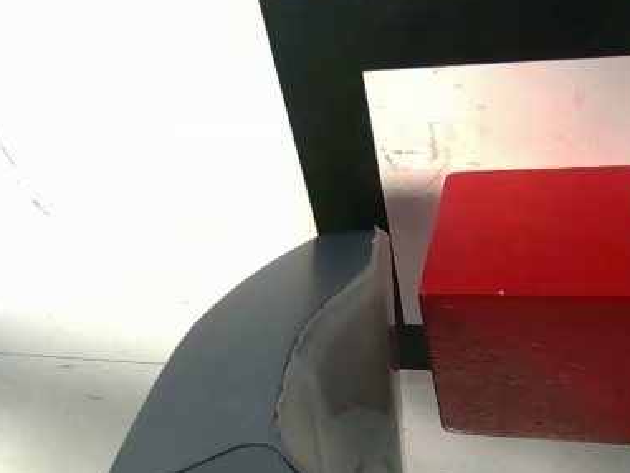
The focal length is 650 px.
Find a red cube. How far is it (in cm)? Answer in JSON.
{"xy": [539, 286], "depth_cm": 10.9}
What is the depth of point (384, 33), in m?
0.122
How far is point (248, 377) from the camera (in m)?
0.085
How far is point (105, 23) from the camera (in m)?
0.132
